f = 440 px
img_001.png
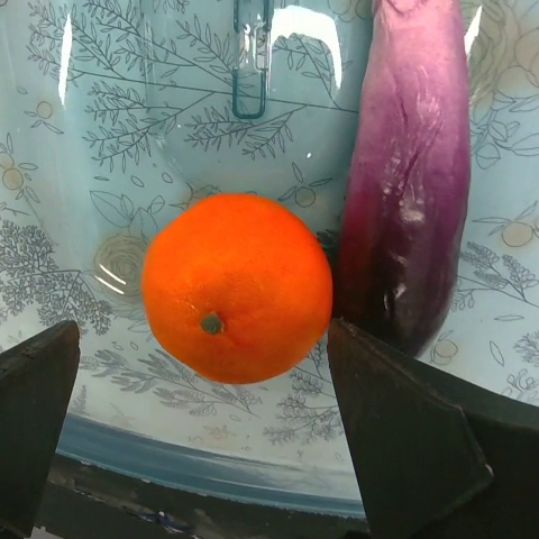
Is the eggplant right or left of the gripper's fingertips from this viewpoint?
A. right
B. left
A. right
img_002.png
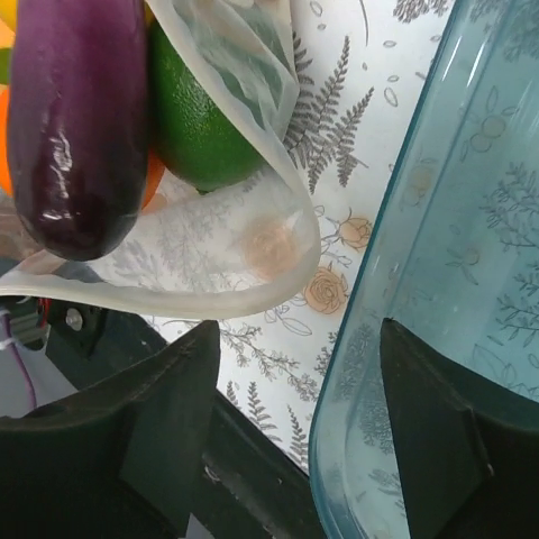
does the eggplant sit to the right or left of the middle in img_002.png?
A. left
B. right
A. left
